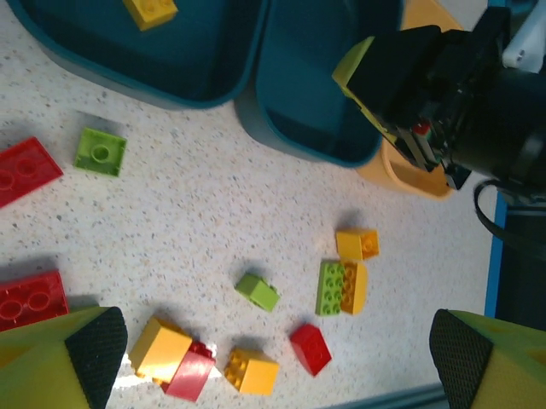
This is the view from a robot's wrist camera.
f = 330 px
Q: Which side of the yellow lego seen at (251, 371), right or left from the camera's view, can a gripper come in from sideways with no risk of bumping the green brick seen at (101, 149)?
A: right
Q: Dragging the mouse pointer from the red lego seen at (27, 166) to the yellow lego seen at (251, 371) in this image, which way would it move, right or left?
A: right
